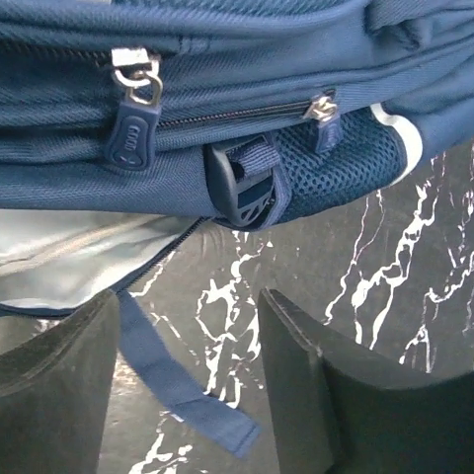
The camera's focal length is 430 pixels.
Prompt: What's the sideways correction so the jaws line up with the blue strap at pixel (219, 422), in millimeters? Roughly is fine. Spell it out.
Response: right by seventeen millimetres

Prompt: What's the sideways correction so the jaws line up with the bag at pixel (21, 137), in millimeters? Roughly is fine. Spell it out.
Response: left by forty-five millimetres

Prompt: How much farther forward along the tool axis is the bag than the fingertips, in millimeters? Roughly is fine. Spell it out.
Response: fourteen millimetres

